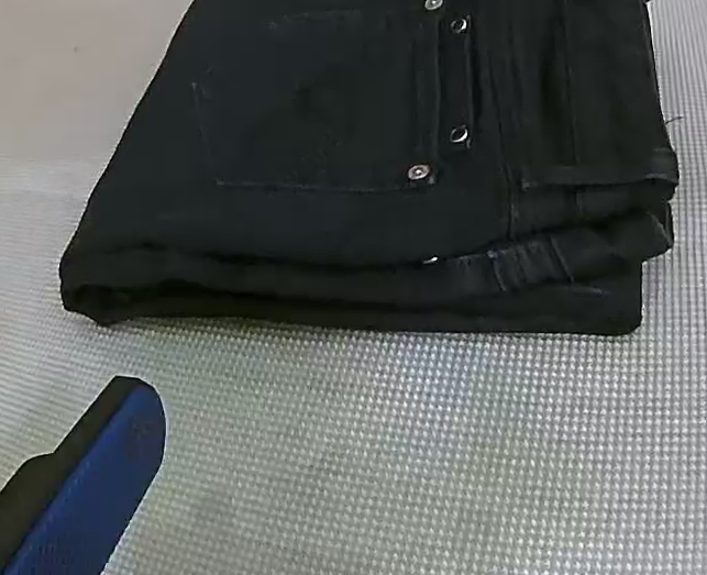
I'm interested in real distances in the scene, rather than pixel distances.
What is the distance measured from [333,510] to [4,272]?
0.732 feet

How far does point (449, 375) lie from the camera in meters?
0.24

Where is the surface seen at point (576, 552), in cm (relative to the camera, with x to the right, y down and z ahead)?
(6.7, 8.5, 19.5)

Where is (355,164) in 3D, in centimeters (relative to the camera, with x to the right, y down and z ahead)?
(0.1, -5.2, 28.5)

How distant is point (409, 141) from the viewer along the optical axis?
0.28 m

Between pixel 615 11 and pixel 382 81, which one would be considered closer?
pixel 615 11

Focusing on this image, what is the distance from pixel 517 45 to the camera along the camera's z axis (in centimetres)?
28.3

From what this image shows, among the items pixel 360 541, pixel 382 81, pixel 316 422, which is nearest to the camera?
pixel 360 541

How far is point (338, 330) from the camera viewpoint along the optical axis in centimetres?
26.5

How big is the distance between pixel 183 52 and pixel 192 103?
0.04 metres

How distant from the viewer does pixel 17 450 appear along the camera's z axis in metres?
0.26

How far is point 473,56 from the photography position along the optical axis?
11.36 inches

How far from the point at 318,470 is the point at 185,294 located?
8.9cm

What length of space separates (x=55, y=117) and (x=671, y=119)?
37.0 cm

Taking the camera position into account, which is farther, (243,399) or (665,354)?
(243,399)

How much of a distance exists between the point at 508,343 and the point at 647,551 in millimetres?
92

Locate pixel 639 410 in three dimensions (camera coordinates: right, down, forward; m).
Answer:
(0.096, 0.045, 0.216)

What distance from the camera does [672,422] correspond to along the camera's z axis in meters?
0.21

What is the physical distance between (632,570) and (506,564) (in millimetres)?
39

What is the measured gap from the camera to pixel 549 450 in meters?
0.22

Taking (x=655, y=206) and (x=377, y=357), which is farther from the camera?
(x=377, y=357)

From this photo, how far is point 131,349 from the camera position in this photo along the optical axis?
28.3cm

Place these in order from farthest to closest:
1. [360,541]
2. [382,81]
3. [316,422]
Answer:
[382,81] → [316,422] → [360,541]
